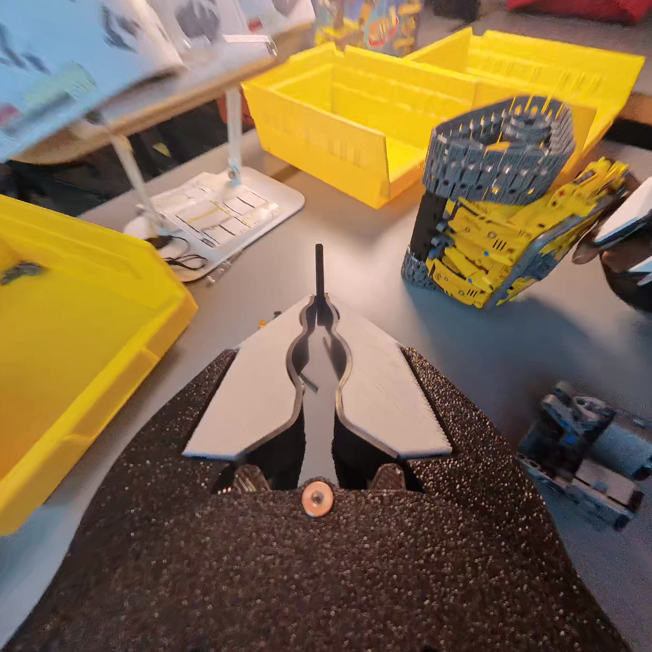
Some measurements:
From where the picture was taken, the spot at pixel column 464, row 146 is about 19.4 centimeters away.
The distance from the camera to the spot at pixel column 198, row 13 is 23.8 centimeters.
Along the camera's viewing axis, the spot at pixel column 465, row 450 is 6.5 centimeters out.
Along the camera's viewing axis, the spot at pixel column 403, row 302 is 31.0 centimeters out.
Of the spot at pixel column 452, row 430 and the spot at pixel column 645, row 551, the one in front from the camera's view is the spot at pixel column 452, row 430.
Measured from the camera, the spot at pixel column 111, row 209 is 41.7 centimeters away.
